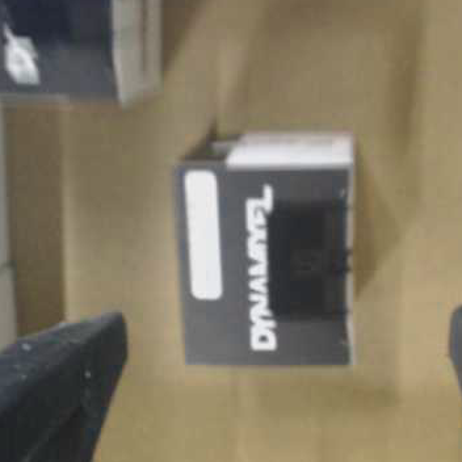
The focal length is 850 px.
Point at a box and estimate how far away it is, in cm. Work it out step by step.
Position in the image: (265, 251)
Edges: (178, 246), (351, 249)
Size in the image = √((351 - 178)² + (249 - 246)²) = 173 px
Real size ≈ 4.8 cm
Depth = focal length × real size / size in the image = 850 × 4.8 / 173 = 23.6 cm
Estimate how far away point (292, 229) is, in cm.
23.1
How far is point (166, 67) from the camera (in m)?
0.272
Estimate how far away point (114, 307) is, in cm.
30.0
